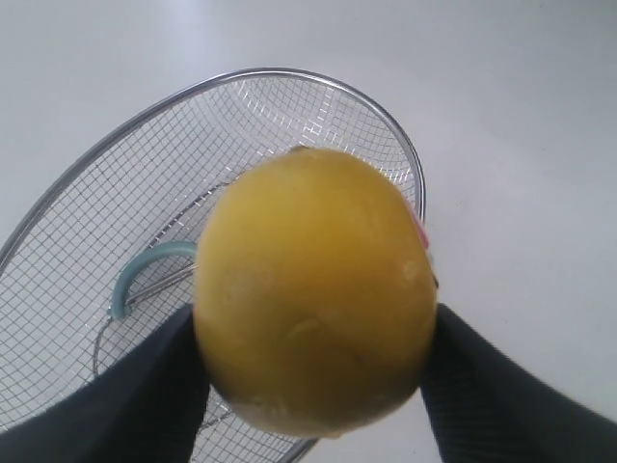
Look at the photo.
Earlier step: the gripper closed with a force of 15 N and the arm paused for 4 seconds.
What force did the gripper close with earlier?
15 N
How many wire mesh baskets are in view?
There is one wire mesh basket.
How long would a straight line from the surface at [299, 250] to the surface at [426, 307] be in cm? A rough figure will do.
3 centimetres.
Tell me the distance from the viewpoint to the surface at [299, 250]. In cm, please. A rough figure will do.
9 centimetres.
What's the depth of the surface at [260, 363] in this frame in cm? A rough figure will do.
9 centimetres.
Compute the depth of the lemon at [317, 290] in camera coordinates. In cm, please. A rough figure will do.
9 centimetres.
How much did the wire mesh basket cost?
I can't tell the basket's price from the photo.
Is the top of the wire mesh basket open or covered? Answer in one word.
Open
